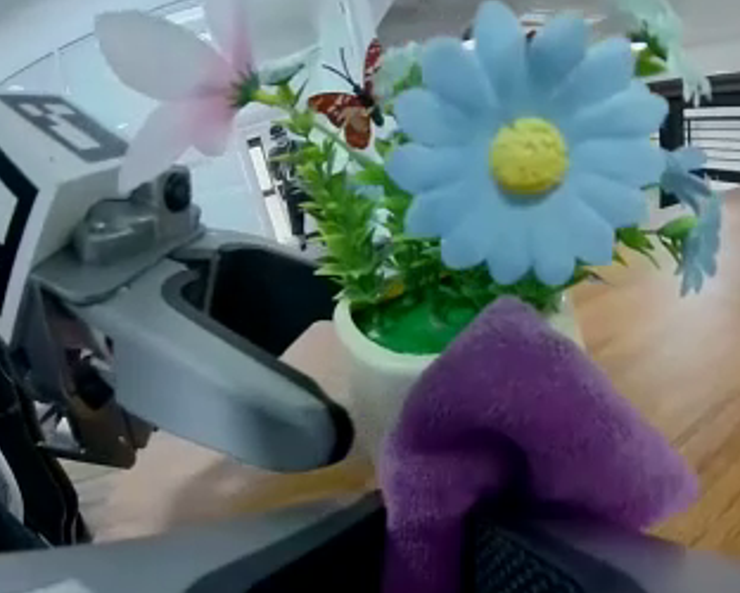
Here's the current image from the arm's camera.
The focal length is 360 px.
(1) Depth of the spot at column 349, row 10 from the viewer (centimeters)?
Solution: 226.5 cm
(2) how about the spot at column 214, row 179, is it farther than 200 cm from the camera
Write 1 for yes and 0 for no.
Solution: 1
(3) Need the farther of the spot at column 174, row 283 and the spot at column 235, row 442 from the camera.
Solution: The spot at column 174, row 283
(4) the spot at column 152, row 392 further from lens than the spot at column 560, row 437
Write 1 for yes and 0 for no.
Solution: 1
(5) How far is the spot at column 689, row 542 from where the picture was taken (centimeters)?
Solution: 8.1 cm
